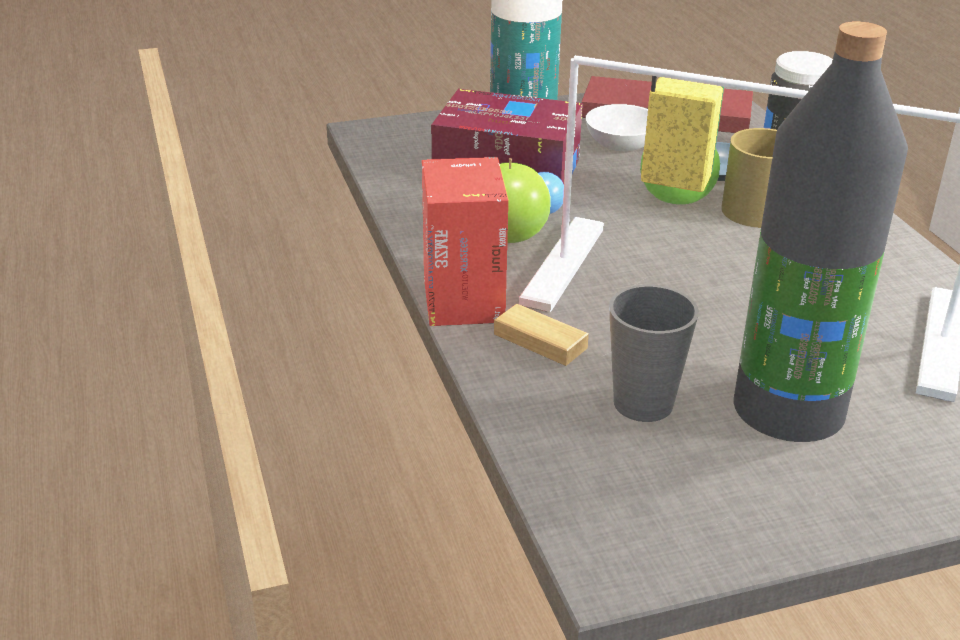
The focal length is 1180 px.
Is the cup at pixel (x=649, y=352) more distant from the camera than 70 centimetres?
yes
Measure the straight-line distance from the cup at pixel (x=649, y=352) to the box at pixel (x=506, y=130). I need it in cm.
about 40.9 centimetres
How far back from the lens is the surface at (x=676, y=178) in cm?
about 102.6 centimetres
